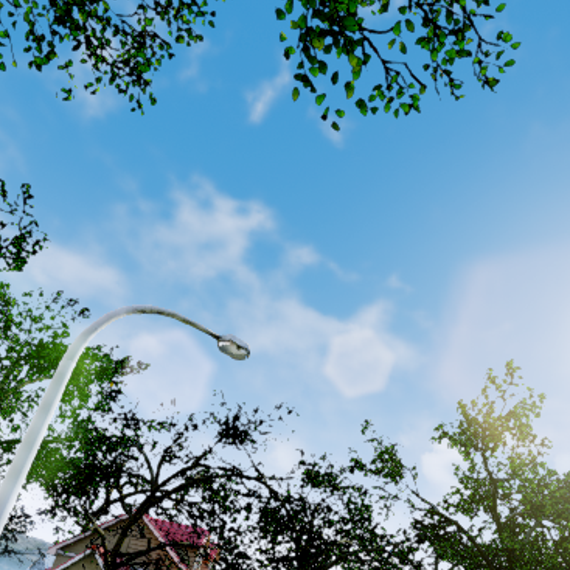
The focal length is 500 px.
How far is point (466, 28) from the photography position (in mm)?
11769

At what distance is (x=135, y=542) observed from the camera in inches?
1067

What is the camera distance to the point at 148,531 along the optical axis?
27495mm

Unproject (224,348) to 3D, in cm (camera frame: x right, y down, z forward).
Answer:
(-97, 109, 775)

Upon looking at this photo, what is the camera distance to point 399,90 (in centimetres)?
1297

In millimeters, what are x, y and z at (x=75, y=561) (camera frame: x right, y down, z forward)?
(-10243, 13576, 21981)

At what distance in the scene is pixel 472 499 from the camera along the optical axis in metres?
23.3

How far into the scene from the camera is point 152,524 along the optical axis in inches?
1088

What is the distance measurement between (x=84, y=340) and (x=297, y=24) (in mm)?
7429

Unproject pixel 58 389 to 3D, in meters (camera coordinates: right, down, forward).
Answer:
(-2.76, 1.32, 5.84)

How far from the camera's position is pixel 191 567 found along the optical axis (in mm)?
26636

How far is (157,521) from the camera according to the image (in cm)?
2912

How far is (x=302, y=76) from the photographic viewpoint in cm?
1071
